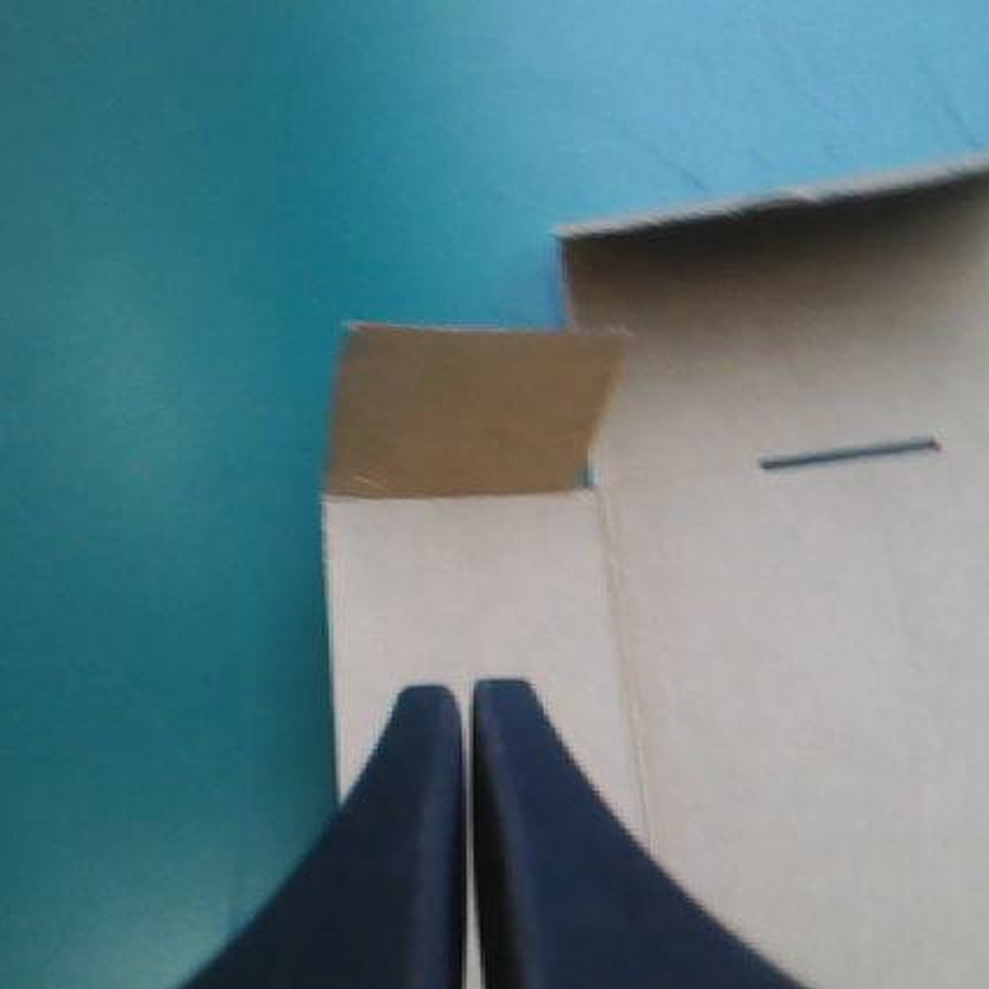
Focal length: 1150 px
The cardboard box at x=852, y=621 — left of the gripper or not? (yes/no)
no
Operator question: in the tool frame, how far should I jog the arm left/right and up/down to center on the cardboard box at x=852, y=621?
12.3 cm right, 10.0 cm down
